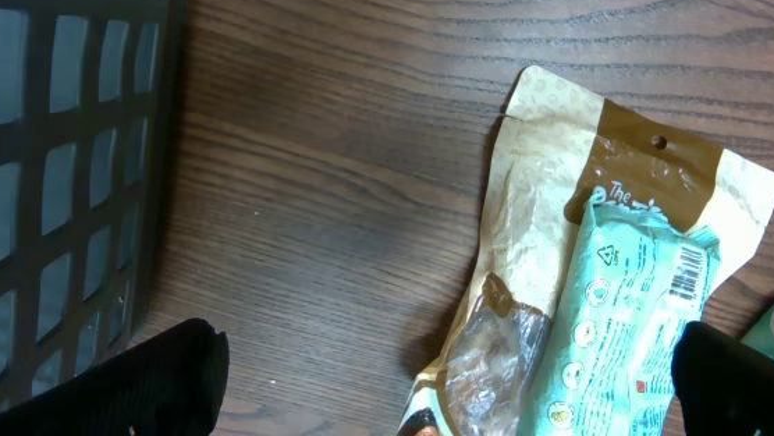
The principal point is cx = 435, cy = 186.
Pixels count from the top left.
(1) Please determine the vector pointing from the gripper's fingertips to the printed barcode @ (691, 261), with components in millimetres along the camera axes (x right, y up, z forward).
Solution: (123, -2, 119)
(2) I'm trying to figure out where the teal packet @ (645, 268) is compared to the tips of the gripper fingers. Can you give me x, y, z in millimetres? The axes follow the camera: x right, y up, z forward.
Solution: (97, -4, 110)
